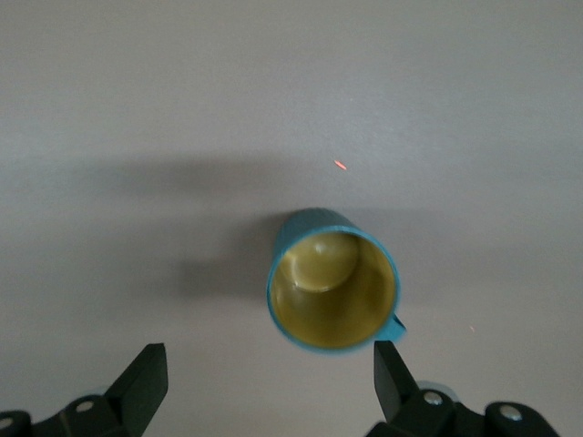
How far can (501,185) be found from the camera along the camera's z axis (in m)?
0.300

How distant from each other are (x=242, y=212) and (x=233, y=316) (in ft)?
0.310

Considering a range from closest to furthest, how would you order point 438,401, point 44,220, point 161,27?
point 438,401, point 161,27, point 44,220

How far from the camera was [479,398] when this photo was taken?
33.5 cm

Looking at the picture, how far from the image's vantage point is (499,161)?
297 millimetres

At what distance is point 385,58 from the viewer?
0.281 metres

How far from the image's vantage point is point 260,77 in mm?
281

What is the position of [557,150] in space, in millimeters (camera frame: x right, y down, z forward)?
(224, -59, 296)

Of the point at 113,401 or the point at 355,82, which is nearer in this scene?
the point at 113,401

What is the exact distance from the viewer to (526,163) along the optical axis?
298mm

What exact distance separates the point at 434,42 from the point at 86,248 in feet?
1.101

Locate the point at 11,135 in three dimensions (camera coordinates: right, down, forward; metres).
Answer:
(-0.229, -0.069, 0.284)

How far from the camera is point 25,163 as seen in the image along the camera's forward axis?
288mm

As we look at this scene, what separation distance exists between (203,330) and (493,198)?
280 millimetres

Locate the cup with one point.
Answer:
(332, 289)

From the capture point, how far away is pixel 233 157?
0.955 ft

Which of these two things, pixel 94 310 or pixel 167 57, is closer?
pixel 167 57

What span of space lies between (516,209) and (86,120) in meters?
0.369
